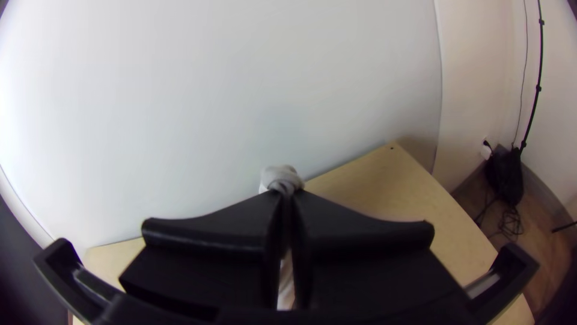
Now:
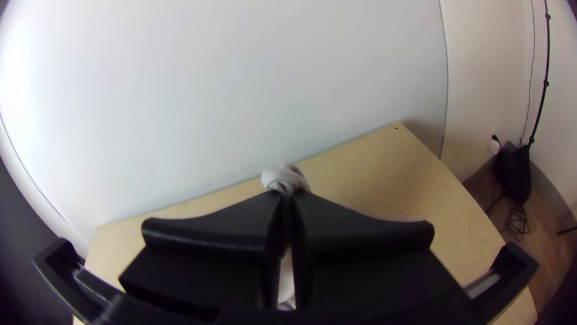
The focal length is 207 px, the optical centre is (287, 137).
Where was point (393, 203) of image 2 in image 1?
hidden
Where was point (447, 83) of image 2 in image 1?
[441, 95]
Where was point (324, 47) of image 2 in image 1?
[315, 64]
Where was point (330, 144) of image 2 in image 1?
[322, 165]
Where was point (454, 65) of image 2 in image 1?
[447, 76]
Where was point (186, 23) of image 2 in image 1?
[164, 40]
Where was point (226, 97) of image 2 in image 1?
[210, 120]
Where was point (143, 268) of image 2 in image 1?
on the gripper
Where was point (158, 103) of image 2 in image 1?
[139, 128]
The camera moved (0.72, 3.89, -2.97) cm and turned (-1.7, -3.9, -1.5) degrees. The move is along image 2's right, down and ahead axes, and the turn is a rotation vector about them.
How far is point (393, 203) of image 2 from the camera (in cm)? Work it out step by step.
Match in image 1: hidden, so can't triangulate
Depth by eye ≈ 31.4 cm
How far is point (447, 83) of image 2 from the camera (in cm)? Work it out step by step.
Match in image 1: (441, 95)
Lens distortion: too large to triangulate
Depth by eye ≈ 51.1 cm
